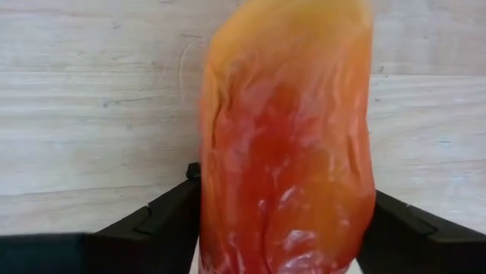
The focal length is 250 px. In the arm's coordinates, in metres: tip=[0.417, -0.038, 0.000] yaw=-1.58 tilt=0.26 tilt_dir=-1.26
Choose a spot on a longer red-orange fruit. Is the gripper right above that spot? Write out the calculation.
Longer red-orange fruit: at (289, 185)
Where the gripper would land: (267, 182)
Gap right in the picture ~ -0.009 m, ignoring height (the point only appears right of the landing spot because of the viewpoint)
Gap up in the picture ~ 0.020 m
Picture right, in the arm's axes = (cos(yaw), sin(yaw)) = (cos(-1.58), sin(-1.58)) = (-0.009, -1.000)
Picture up, in the arm's axes = (-sin(yaw), cos(yaw)) = (1.000, -0.009)
Move = gap right * picture right + gap up * picture up = -0.009 * (-0.009, -1.000) + 0.020 * (1.000, -0.009) = (0.020, 0.009) m
Goal = tip + move = (0.417, -0.038) + (0.020, 0.009) = (0.437, -0.029) m
Length of the move = sqrt(0.020**2 + 0.009**2) = 0.022 m
Lined up (within 0.02 m)? 0.022 >= 0.02, so no
